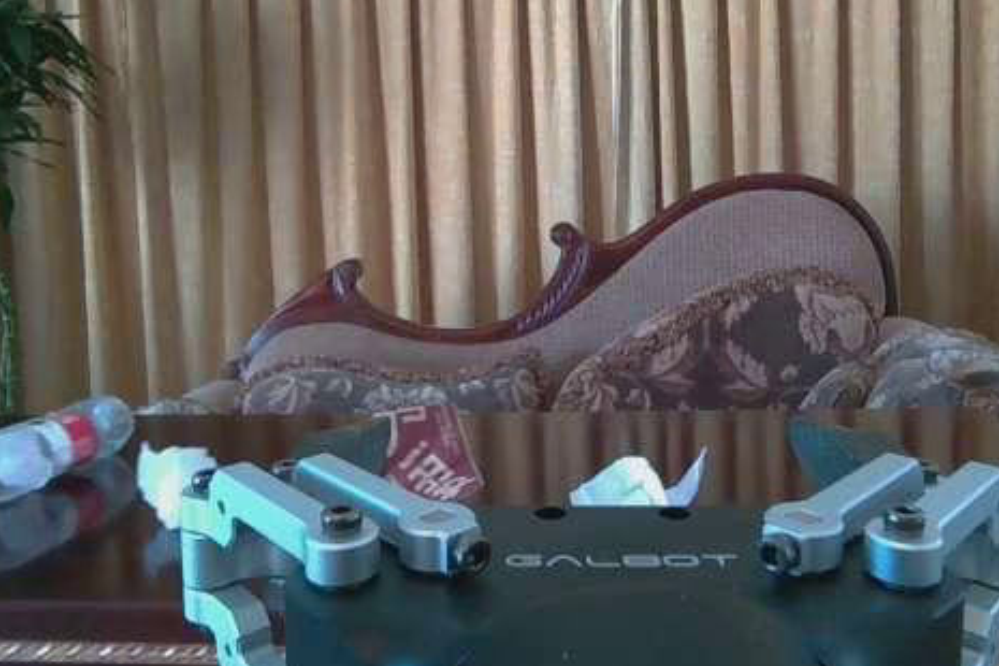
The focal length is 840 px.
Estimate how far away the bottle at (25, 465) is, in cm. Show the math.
Physical span ≈ 5.9 cm
Endpoints: (9, 426), (35, 488)
Apparent span = √((35 - 9)² + (488 - 426)²) = 67 px
Depth = focal length · physical span / apparent span = 840 · 5.9 / 67 = 74.0 cm
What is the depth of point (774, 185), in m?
2.097
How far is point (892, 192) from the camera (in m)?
2.607
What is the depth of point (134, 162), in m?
2.764
